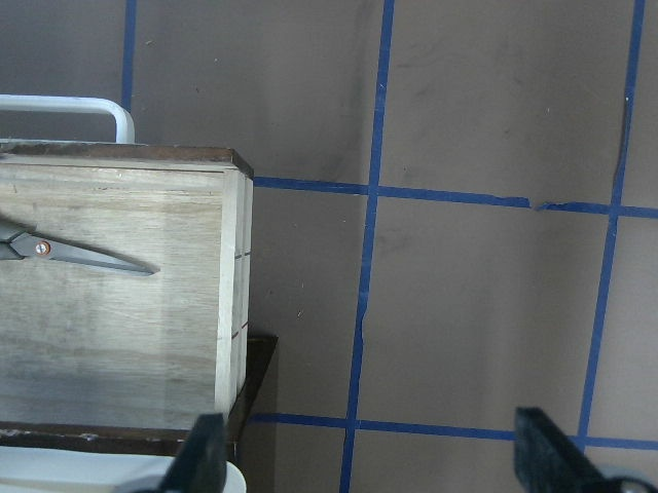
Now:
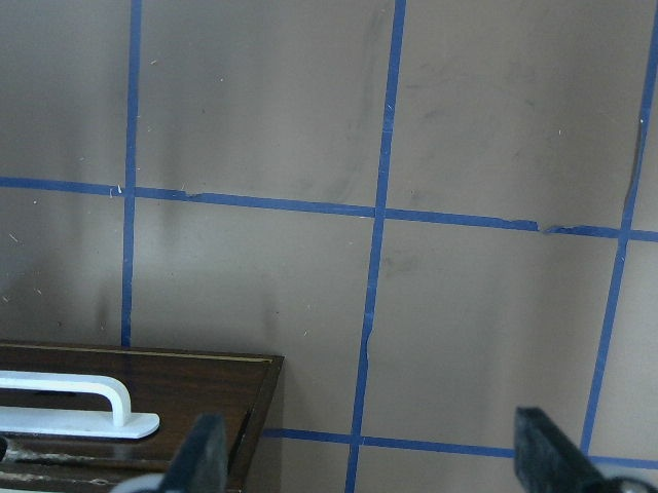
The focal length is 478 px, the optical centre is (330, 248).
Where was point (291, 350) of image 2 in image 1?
[285, 331]
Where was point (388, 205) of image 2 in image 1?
[381, 183]
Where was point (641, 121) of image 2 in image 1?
[626, 99]
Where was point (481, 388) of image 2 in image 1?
[477, 368]
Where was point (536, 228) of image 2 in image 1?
[528, 205]
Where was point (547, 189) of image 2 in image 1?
[537, 166]
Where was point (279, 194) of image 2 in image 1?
[272, 172]
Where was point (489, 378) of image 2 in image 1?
[485, 358]
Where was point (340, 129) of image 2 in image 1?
[333, 108]
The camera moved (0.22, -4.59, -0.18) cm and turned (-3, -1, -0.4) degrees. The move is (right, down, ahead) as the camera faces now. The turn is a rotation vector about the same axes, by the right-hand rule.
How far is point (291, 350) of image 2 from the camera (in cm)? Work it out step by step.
Match in image 1: (285, 331)
Lens distortion: small
With the camera's turn undone = (285, 331) rotated by (3, 1, 0.4) degrees = (293, 305)
Shift in y = 305 - 350 = -45 px
Pixels from centre = 305 - 248 = 57 px
Depth = (focal length × move down - pixels from centre × move ahead) / shift = (478 × (-4.59) - 57 × (-0.18)) / (-45) = (-2194.02 - (-10.26)) / (-45) = -2183.76 / (-45) = 48.5 cm
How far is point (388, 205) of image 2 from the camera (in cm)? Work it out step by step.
Match in image 1: (381, 183)
Lens distortion: small
With the camera's turn undone = (381, 183) rotated by (3, 1, 0.4) degrees = (390, 158)
Shift in y = 158 - 205 = -47 px
Pixels from centre = 158 - 248 = -90 px
Depth = (focal length × move down - pixels from centre × move ahead) / shift = (478 × (-4.59) - (-90) × (-0.18)) / (-47) = (-2194.02 - 16.2) / (-47) = -2210.22 / (-47) = 47.0 cm
